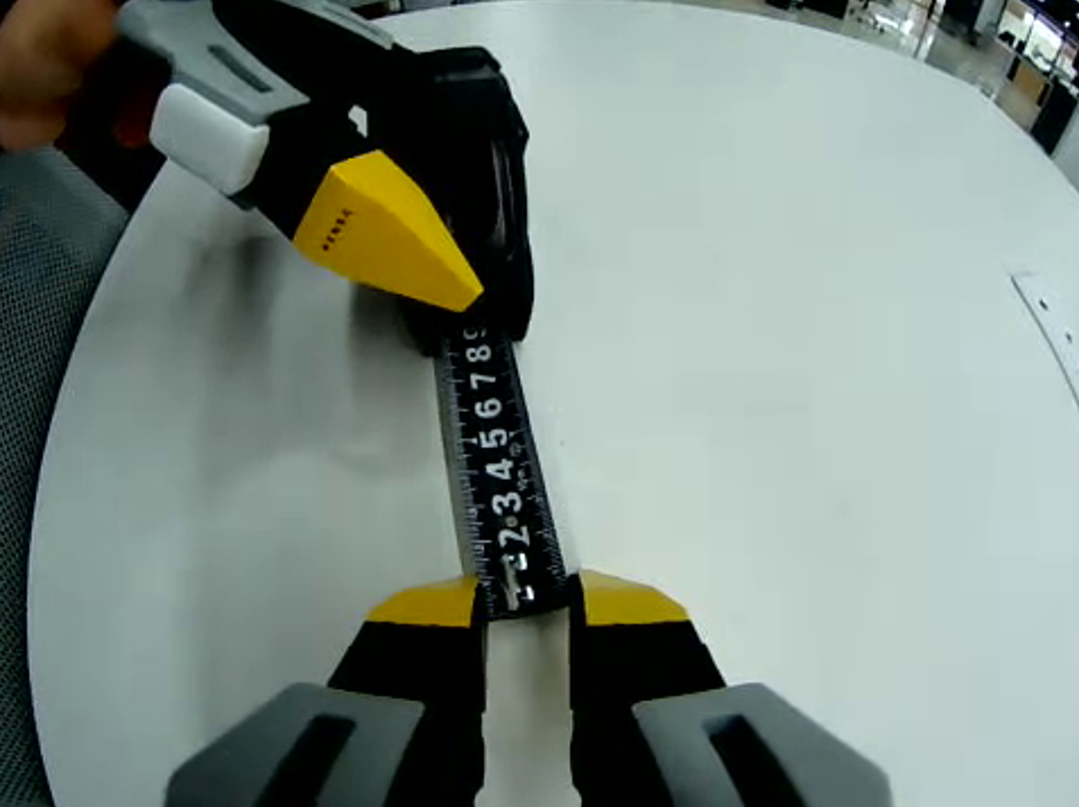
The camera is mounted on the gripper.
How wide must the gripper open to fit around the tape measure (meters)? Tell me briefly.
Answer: 0.025 m, roughly.
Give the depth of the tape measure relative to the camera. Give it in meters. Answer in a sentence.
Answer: The tape measure sits about 0.126 m away.
